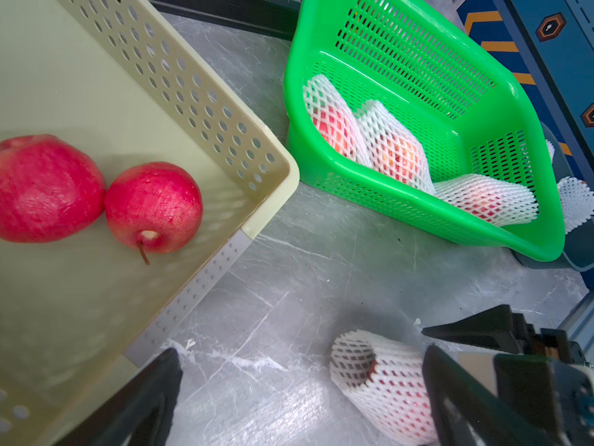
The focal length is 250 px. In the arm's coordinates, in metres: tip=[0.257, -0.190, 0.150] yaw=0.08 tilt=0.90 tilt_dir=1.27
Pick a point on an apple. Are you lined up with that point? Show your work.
Apple: at (35, 184)
Spot straight below the gripper: (235, 336)
Error right in the image ~ -0.125 m
Error up in the image ~ 0.077 m
Image right, in the arm's axes = (cos(yaw), sin(yaw)) = (cos(0.08), sin(0.08)) = (0.997, 0.080)
Image up, in the arm's axes = (-sin(yaw), cos(yaw)) = (-0.080, 0.997)
Move = error right * image right + error up * image up = -0.125 * (0.997, 0.080) + 0.077 * (-0.080, 0.997) = (-0.131, 0.067) m
New position = tip + move = (0.257, -0.190) + (-0.131, 0.067) = (0.126, -0.123) m
Length of the move = sqrt((-0.131)**2 + 0.067**2) = 0.147 m
Lined up (within 0.02 m)? 0.147 >= 0.02, so no
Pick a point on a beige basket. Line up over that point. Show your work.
Beige basket: at (87, 71)
Spot straight below the gripper: (235, 336)
Error right in the image ~ -0.146 m
Error up in the image ~ 0.199 m
Image right, in the arm's axes = (cos(yaw), sin(yaw)) = (cos(0.08), sin(0.08)) = (0.997, 0.080)
Image up, in the arm's axes = (-sin(yaw), cos(yaw)) = (-0.080, 0.997)
Move = error right * image right + error up * image up = -0.146 * (0.997, 0.080) + 0.199 * (-0.080, 0.997) = (-0.161, 0.187) m
New position = tip + move = (0.257, -0.190) + (-0.161, 0.187) = (0.096, -0.003) m
Length of the move = sqrt((-0.161)**2 + 0.187**2) = 0.247 m
Lined up already (within 0.02 m)? 0.247 >= 0.02, so no
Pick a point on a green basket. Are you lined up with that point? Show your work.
Green basket: at (389, 51)
Spot straight below the gripper: (235, 336)
Error right in the image ~ 0.168 m
Error up in the image ~ 0.335 m
Image right, in the arm's axes = (cos(yaw), sin(yaw)) = (cos(0.08), sin(0.08)) = (0.997, 0.080)
Image up, in the arm's axes = (-sin(yaw), cos(yaw)) = (-0.080, 0.997)
Move = error right * image right + error up * image up = 0.168 * (0.997, 0.080) + 0.335 * (-0.080, 0.997) = (0.141, 0.347) m
New position = tip + move = (0.257, -0.190) + (0.141, 0.347) = (0.398, 0.157) m
Length of the move = sqrt(0.141**2 + 0.347**2) = 0.375 m
Lined up (within 0.02 m)? 0.375 >= 0.02, so no
